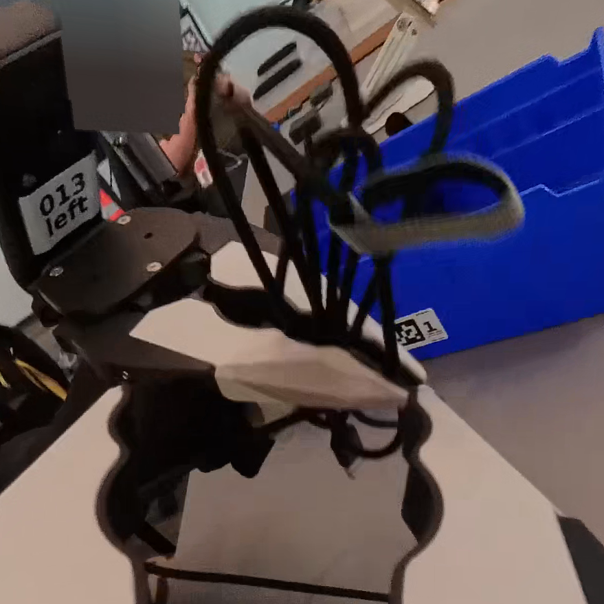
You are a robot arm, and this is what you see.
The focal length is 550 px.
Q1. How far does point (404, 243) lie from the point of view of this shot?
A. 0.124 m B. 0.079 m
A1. A

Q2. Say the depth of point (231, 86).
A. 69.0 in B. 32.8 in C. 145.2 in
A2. A

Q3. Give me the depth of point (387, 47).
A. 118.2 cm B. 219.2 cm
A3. A

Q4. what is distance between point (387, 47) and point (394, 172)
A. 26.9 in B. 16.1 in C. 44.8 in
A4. C

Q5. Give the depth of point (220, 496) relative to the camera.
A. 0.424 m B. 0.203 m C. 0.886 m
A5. A

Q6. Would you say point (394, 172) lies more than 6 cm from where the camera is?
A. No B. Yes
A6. B

